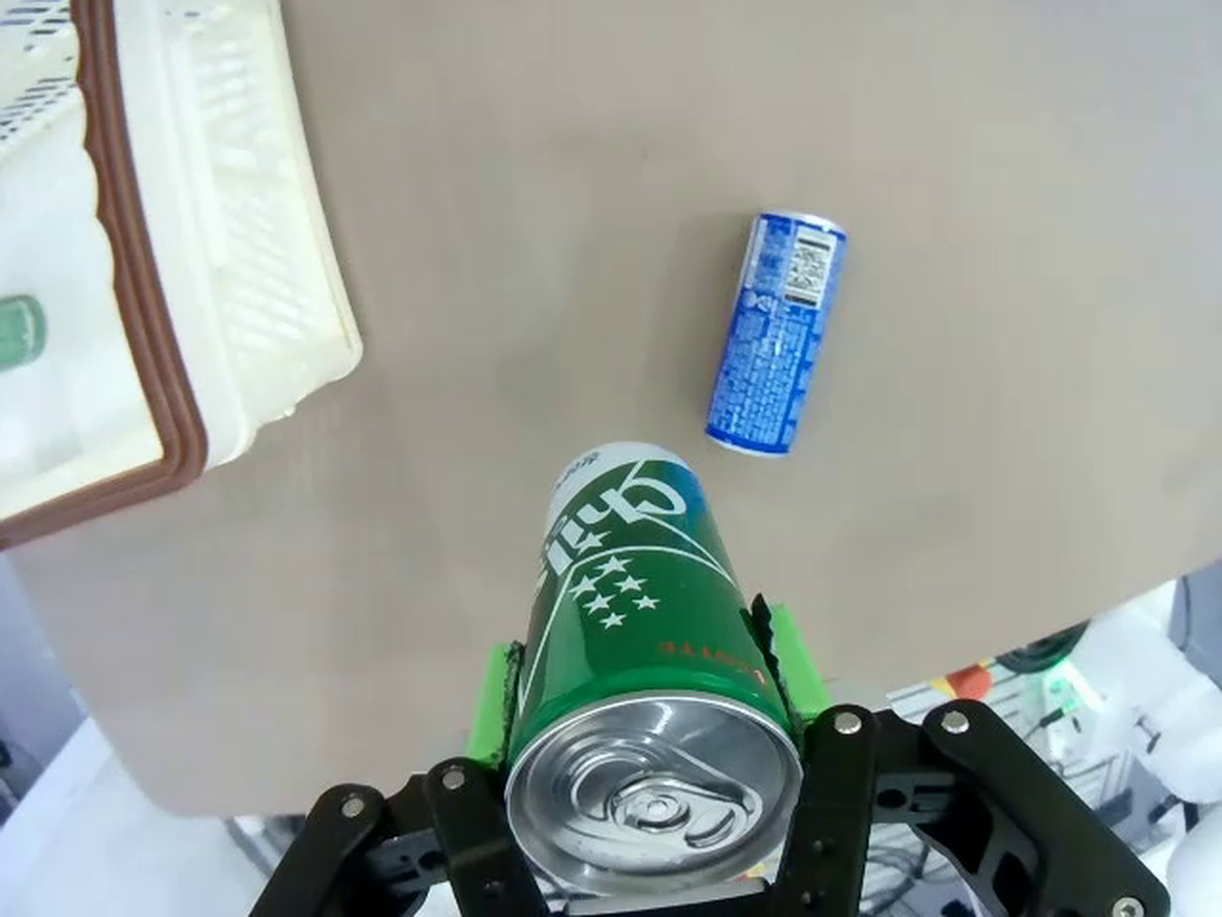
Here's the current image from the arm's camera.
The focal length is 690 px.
Let me know the length of the can seen at [795, 249]. In metres, please.
0.132 m
Quick check: width of the can seen at [795, 249] in metres?
0.050 m
Depth reading at the can seen at [795, 249] in metres?
0.339 m
